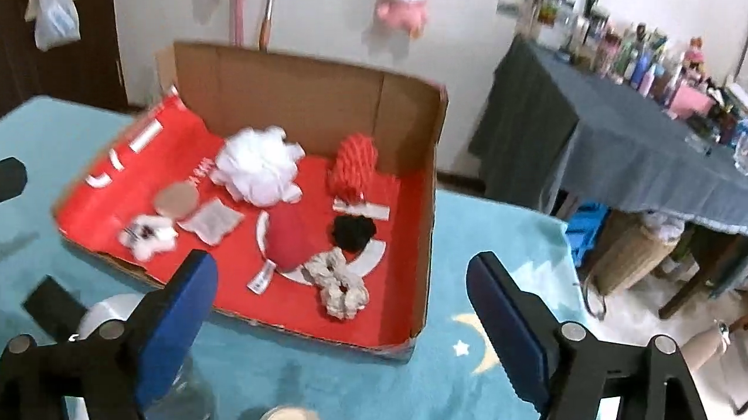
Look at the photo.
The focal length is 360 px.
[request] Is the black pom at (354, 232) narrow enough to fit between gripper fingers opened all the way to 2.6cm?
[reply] No
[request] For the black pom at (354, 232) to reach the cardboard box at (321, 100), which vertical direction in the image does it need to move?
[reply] Up
